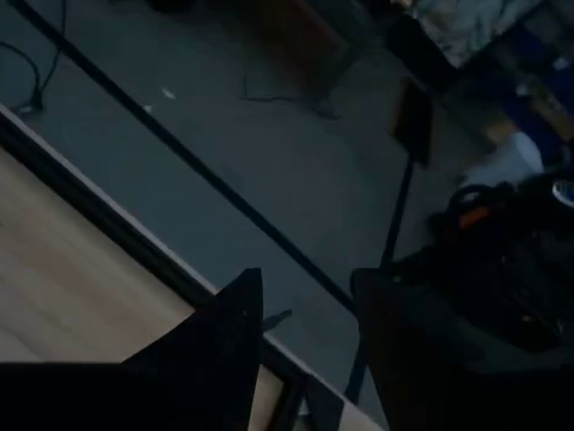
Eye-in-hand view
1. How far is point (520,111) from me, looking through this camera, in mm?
About 4429 mm.
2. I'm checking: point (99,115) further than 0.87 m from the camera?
Yes.
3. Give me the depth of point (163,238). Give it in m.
Maybe 1.460 m.
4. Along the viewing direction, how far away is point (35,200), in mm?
Around 392 mm.
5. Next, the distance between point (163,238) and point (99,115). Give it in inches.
It's about 23.1 in.
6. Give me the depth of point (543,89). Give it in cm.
Its depth is about 428.5 cm.
